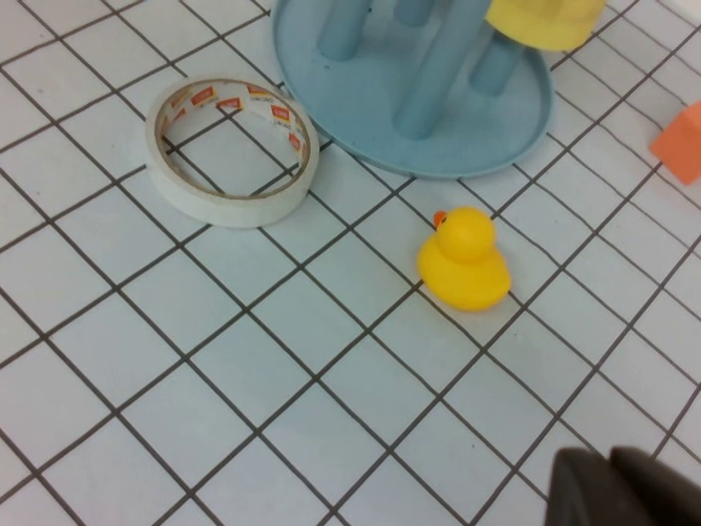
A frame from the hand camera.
Teleop here, how wide is the rubber duck at (463,266) so I can set the jaws?
(1) 12.8 cm (2) 7.2 cm (3) 4.1 cm (4) 22.7 cm

(3) 4.1 cm

Determine whether the tape roll at (226,211) or the orange block at (678,145) is closer to the camera.
(1) the orange block (2) the tape roll

(2) the tape roll

Hey, how wide's the tape roll at (226,211)?
(1) 9.0 cm (2) 42.9 cm (3) 19.6 cm (4) 4.1 cm

(1) 9.0 cm

